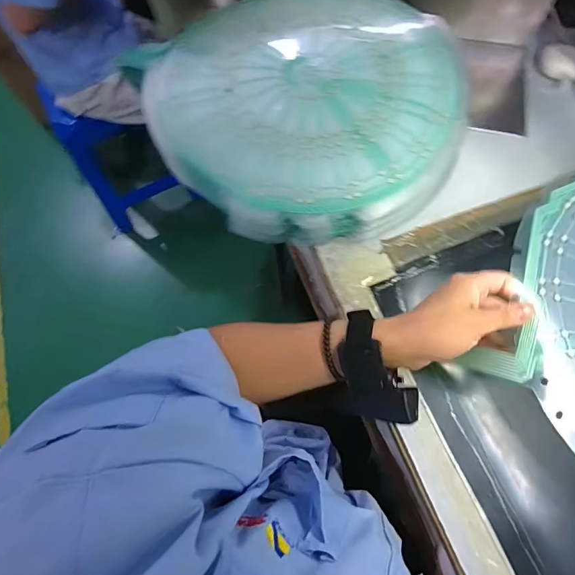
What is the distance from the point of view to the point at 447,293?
31.5cm

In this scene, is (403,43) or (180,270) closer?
(403,43)

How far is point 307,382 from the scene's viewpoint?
34.0 centimetres

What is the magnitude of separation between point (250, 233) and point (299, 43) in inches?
9.38

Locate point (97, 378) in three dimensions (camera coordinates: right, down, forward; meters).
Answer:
(-0.130, 0.062, 0.268)

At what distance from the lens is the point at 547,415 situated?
0.973 feet

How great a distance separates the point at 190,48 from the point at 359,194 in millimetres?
281

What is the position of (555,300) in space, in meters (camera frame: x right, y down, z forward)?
(0.231, 0.011, 0.322)

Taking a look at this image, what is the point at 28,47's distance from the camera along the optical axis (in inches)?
32.74

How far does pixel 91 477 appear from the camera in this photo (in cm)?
17.6

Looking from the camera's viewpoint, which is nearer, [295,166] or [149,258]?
[295,166]

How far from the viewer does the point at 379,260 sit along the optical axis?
42.7 cm

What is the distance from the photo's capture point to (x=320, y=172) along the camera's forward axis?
404mm

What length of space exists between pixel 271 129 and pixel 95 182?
1.011 meters

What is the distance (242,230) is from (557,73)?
1.577ft

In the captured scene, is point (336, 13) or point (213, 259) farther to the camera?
point (213, 259)

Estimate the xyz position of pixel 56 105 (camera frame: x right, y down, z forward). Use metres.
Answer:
(-0.580, -0.460, 0.973)

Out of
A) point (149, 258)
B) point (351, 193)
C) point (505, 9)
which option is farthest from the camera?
point (149, 258)

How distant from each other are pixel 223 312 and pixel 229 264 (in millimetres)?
161

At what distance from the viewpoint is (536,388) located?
30.5 centimetres

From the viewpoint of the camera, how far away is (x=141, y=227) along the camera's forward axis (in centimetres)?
139.3

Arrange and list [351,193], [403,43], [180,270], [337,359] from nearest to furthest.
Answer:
1. [337,359]
2. [351,193]
3. [403,43]
4. [180,270]

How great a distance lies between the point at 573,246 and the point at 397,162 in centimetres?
18.5
